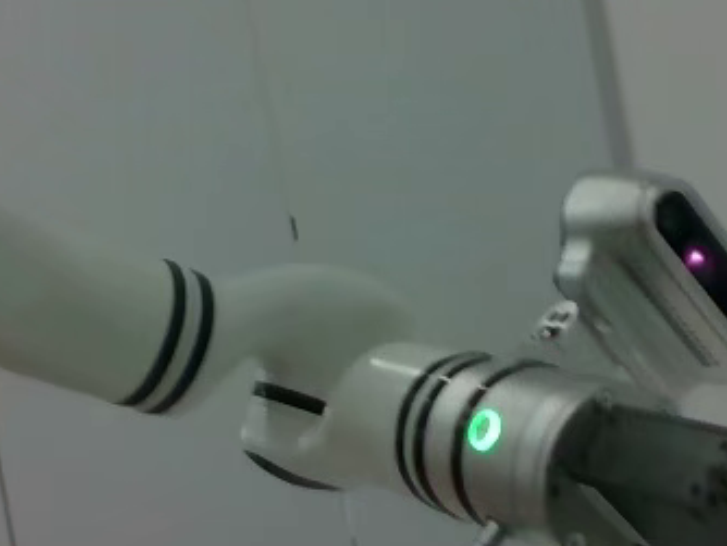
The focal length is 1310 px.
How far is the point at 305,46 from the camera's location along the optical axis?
137.2cm

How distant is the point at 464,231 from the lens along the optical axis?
1.364 metres

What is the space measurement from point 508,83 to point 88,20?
17.15 inches

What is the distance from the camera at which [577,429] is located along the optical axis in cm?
40.1

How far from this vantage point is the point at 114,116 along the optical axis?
1.353 m

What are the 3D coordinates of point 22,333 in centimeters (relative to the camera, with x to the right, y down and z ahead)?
(-12.0, 2.2, 46.7)

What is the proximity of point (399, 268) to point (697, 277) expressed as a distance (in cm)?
91.8

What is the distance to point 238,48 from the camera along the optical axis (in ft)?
4.489

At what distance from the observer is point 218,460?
4.419 feet

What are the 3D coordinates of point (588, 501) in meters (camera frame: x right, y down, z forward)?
(0.069, 0.070, 0.402)

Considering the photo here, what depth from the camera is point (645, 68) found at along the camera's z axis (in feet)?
4.146

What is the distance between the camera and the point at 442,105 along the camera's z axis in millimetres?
1373

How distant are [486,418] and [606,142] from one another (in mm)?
1001

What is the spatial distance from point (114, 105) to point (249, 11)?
0.169 metres

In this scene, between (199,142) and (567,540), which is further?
(199,142)

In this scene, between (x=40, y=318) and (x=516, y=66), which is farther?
(x=516, y=66)

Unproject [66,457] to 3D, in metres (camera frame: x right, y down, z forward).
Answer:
(-0.300, 0.187, 1.336)

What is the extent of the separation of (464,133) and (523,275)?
16.0 centimetres

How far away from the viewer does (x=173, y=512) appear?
52.79 inches

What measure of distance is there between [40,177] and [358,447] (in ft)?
3.060

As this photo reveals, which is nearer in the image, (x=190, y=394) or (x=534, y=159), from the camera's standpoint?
(x=190, y=394)
